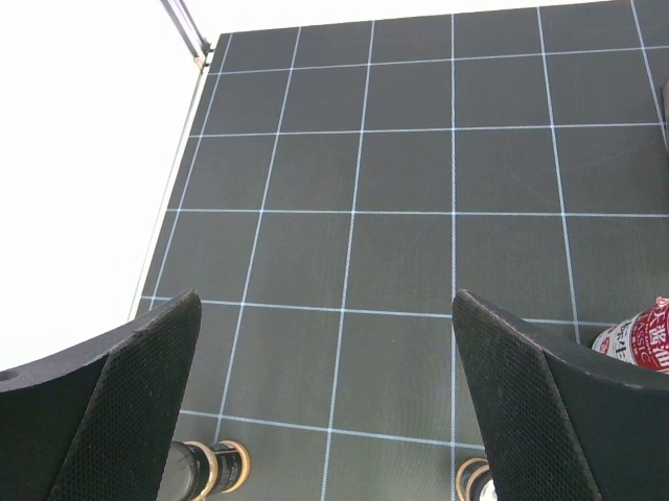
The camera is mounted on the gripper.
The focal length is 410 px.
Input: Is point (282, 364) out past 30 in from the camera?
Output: no
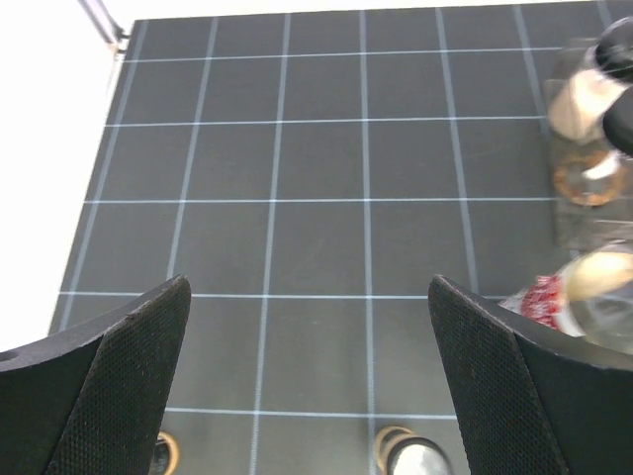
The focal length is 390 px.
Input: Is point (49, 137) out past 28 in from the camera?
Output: no
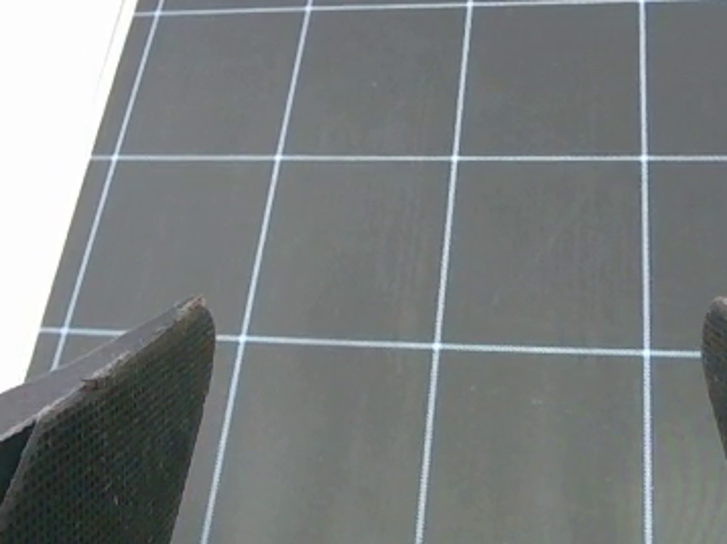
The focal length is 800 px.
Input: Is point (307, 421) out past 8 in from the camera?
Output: yes
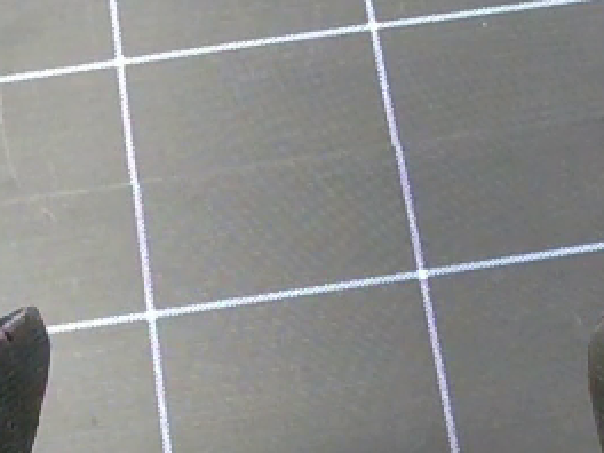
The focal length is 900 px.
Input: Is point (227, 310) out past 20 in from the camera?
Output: no
